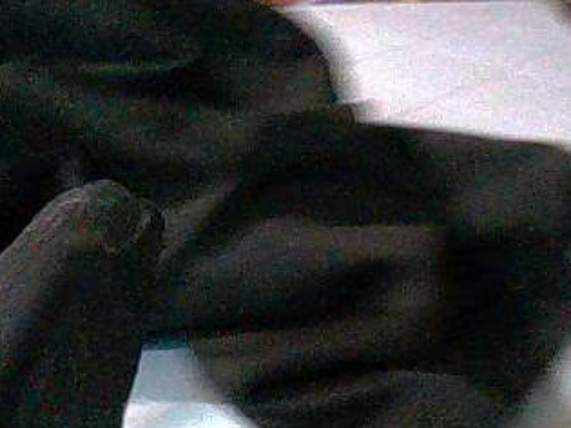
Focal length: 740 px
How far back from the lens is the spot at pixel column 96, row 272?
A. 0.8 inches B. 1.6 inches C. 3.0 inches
C
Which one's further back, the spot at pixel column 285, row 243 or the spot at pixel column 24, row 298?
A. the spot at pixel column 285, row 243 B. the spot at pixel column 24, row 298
A
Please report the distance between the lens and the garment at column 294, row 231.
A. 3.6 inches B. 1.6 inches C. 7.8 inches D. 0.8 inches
C
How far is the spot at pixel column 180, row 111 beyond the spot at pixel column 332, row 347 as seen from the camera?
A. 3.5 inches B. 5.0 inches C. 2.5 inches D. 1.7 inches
D
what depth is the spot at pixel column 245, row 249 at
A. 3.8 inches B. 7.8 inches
B
